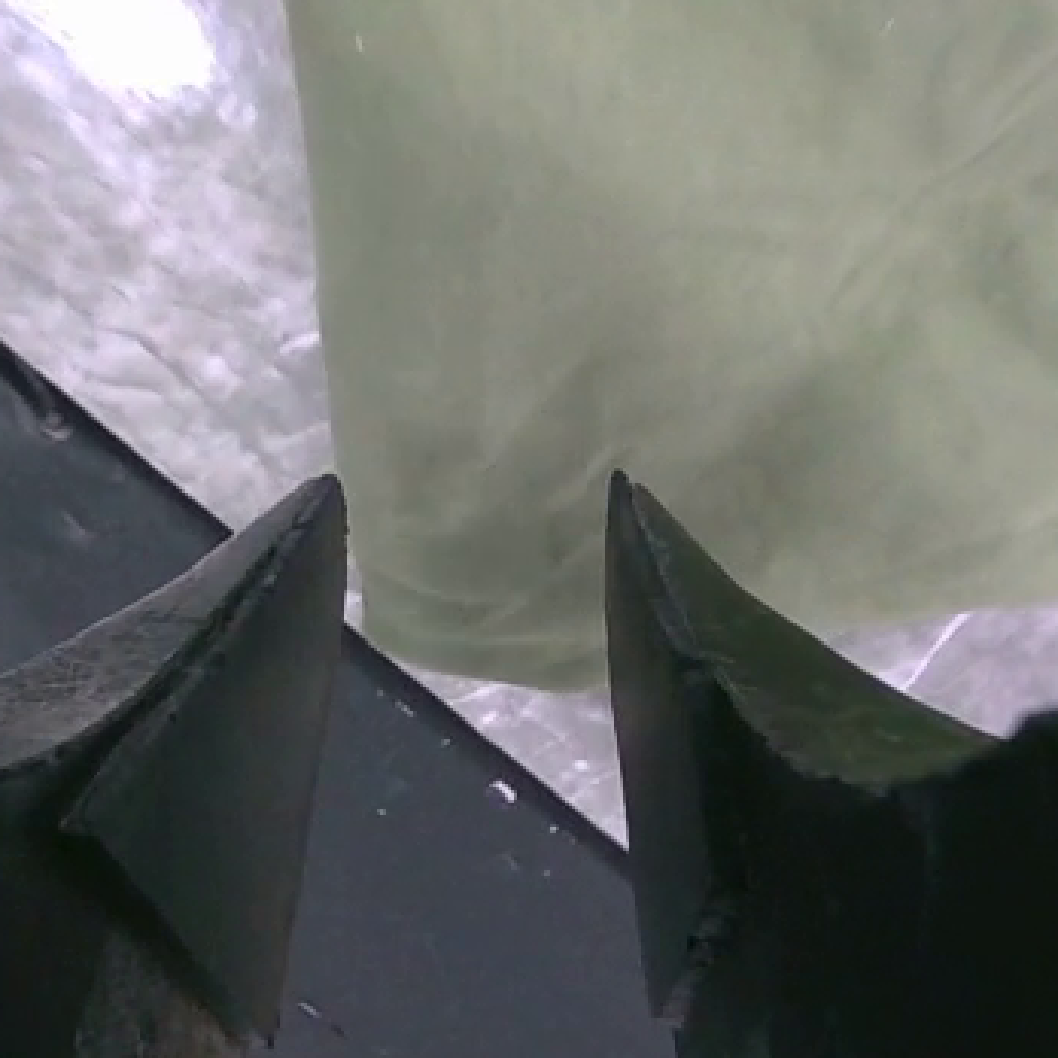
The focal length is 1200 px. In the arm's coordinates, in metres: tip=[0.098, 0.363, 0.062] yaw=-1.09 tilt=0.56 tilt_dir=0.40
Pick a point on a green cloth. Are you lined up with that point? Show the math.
Green cloth: at (886, 74)
Going straight down, the gripper lands at: (470, 382)
Offset right in the image ≈ 0.064 m
Offset up in the image ≈ 0.049 m
Image right, in the arm's axes = (cos(yaw), sin(yaw)) = (cos(-1.09), sin(-1.09)) = (0.462, -0.887)
Image up, in the arm's axes = (-sin(yaw), cos(yaw)) = (0.887, 0.462)
Move = offset right × image right + offset up × image up = 0.064 × (0.462, -0.887) + 0.049 × (0.887, 0.462) = (0.073, -0.034) m
New position = tip + move = (0.098, 0.363) + (0.073, -0.034) = (0.171, 0.329) m
Distance to move = √(0.073² + (-0.034)²) = 0.081 m
Lined up (within 0.02 m)? 0.081 ≥ 0.02, so no
